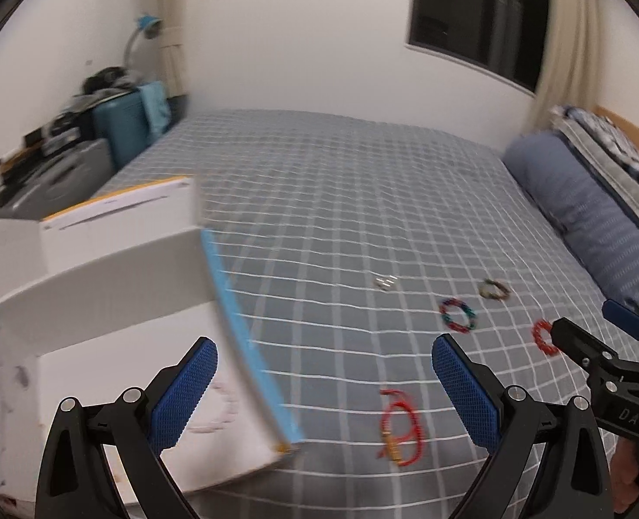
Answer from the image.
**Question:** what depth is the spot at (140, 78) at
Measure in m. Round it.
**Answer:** 0.69

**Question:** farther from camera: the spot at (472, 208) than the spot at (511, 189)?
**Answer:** no

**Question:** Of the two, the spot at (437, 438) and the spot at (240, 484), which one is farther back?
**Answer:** spot at (437, 438)

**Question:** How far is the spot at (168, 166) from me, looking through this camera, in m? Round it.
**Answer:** 0.69

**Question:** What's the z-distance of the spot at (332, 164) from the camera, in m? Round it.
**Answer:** 0.75

